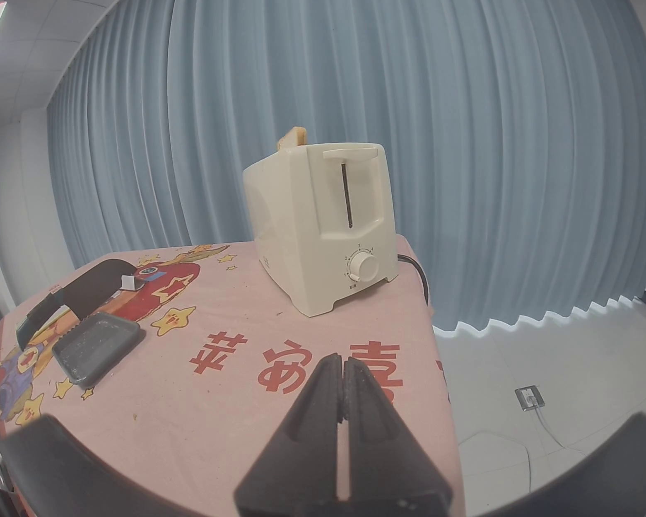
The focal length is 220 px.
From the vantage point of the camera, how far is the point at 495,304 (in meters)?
0.889

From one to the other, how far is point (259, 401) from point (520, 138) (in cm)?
107.1

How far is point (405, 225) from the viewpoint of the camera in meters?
0.864

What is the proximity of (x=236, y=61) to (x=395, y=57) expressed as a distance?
69.8cm

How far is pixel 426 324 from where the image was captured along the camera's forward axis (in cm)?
17.6

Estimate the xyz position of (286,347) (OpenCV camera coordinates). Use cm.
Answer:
(-3.3, 7.9, 18.3)

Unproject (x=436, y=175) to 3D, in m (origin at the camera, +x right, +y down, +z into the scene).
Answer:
(0.442, -0.325, 0.740)

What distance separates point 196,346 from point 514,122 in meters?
1.106

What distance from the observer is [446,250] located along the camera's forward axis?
85.7 centimetres

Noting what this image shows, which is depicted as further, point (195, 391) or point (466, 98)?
point (466, 98)

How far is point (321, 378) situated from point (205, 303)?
0.814 feet

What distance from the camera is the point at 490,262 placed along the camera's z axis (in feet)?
2.718

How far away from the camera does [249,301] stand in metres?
0.262

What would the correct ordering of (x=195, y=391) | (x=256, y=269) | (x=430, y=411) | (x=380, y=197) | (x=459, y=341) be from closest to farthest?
1. (x=430, y=411)
2. (x=195, y=391)
3. (x=380, y=197)
4. (x=256, y=269)
5. (x=459, y=341)

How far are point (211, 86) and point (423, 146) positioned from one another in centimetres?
104.0

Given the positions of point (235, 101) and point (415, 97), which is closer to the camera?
point (415, 97)

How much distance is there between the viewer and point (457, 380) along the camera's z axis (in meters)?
0.787

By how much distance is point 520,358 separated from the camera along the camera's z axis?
0.740 metres

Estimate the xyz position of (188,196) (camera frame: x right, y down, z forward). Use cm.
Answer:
(-74.1, -32.7, 105.4)

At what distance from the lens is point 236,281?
0.322 meters

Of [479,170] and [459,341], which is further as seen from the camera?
[459,341]

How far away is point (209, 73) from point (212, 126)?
285 mm

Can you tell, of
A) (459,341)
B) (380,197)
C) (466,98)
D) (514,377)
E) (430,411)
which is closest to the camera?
(430,411)
